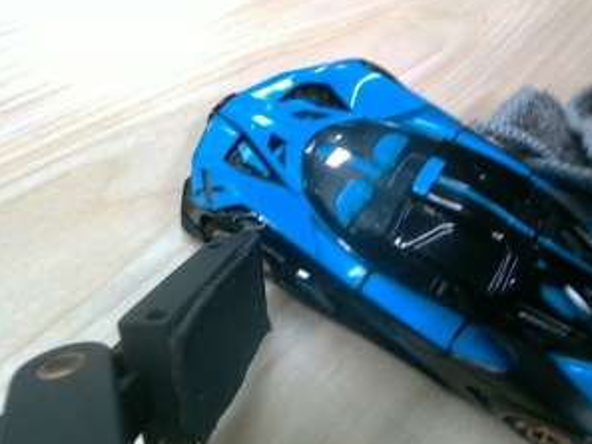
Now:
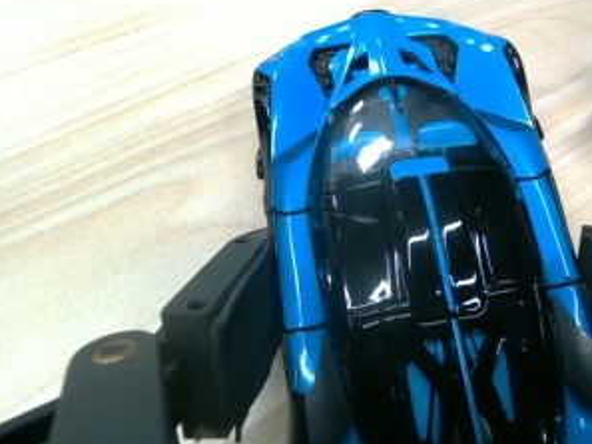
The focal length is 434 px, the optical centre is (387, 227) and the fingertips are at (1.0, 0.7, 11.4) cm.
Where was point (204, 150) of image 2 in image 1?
[126, 131]
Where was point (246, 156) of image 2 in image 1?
[170, 132]
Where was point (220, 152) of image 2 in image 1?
[143, 131]
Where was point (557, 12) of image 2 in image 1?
[414, 3]
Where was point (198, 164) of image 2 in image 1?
[123, 143]
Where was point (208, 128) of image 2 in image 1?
[125, 112]
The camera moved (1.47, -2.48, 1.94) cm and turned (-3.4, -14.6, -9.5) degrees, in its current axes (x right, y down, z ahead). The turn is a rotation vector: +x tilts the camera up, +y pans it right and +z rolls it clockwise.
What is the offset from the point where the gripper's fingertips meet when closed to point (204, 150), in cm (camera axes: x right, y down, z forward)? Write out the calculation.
Same point in image 1: (126, 131)
Lens distortion: small
Without the rotation = (126, 131) rotated by (3.4, 14.6, 9.5) degrees = (275, 85)
Shift in x = 275 − 204 = 71 px
Pixels from centre = 275 − 387 = -112 px
Depth = (focal length × move right − pixels from centre × move ahead) / shift = (434 × 1.47 − (-112) × 1.94) / 71 = (637.98 − (-217.28)) / 71 = 855.26 / 71 = 12.0 cm
Right of the camera = (x − centre x) × depth / focal length = (204 − 387) × 12.0 / 434 = -5.1 cm
Down from the camera = (y − centre y) × depth / focal length = (150 − 227) × 12.0 / 434 = -2.1 cm
Offset = (right, down, depth) − fingertips = (-5.1, -2.1, 12.0) − (1.0, 0.7, 11.4) = (-6.1, -2.8, 0.6) cm
Would the fingertips close on that exact spot? no
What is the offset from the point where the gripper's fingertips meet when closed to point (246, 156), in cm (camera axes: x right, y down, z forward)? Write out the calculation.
Same point in image 1: (170, 132)
Lens distortion: small
Without the rotation = (170, 132) rotated by (3.4, 14.6, 9.5) degrees = (311, 90)
Shift in y = 90 − 156 = -66 px
Pixels from centre = 90 − 227 = -137 px
Depth = (focal length × move down − pixels from centre × move ahead) / shift = (434 × (-2.48) − (-137) × 1.94) / (-66) = (-1076.32 − (-265.78)) / (-66) = -810.54 / (-66) = 12.3 cm
Right of the camera = (x − centre x) × depth / focal length = (246 − 387) × 12.3 / 434 = -4.0 cm
Down from the camera = (y − centre y) × depth / focal length = (156 − 227) × 12.3 / 434 = -2.0 cm
Offset = (right, down, depth) − fingertips = (-4.0, -2.0, 12.3) − (1.0, 0.7, 11.4) = (-5.0, -2.7, 0.9) cm
Would the fingertips close on that exact spot? no
